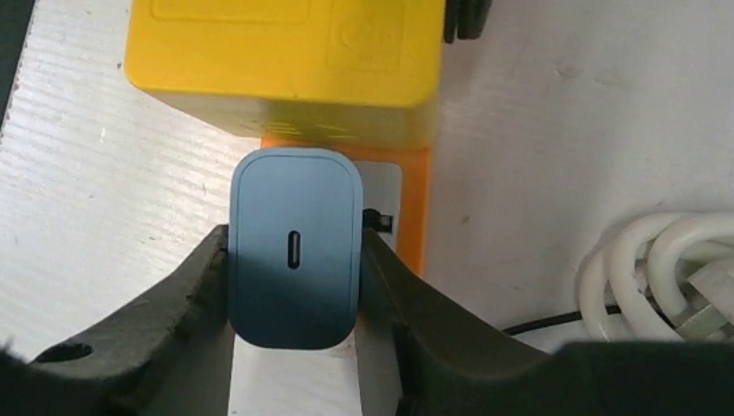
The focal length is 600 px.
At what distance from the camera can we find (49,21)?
206 millimetres

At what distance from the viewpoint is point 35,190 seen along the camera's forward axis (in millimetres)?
210

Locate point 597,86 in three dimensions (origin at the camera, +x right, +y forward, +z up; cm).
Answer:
(7.0, 18.9, 3.7)

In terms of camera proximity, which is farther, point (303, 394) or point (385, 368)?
point (303, 394)

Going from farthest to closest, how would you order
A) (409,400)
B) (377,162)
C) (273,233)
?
(377,162)
(273,233)
(409,400)

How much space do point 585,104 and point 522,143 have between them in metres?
0.022

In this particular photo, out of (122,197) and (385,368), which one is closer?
(385,368)

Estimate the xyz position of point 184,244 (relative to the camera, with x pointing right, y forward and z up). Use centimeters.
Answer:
(-6.4, 20.4, -1.3)

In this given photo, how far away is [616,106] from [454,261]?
0.223 ft

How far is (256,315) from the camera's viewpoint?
5.05 inches

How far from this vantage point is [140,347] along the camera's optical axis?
0.247ft

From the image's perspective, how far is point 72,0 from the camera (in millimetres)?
205

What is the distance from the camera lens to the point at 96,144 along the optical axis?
20.6 centimetres

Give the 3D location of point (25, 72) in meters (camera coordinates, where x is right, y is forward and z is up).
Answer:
(-0.128, 0.208, 0.050)

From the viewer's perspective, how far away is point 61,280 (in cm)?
21.0

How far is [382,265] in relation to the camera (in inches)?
4.60

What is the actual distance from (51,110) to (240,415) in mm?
129

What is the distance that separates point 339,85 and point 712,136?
132 millimetres

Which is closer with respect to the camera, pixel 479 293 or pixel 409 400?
pixel 409 400

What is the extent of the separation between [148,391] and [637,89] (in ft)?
0.561

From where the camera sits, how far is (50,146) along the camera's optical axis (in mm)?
208

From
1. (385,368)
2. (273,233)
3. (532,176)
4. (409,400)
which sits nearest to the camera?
(409,400)

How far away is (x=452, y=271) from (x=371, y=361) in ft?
0.269
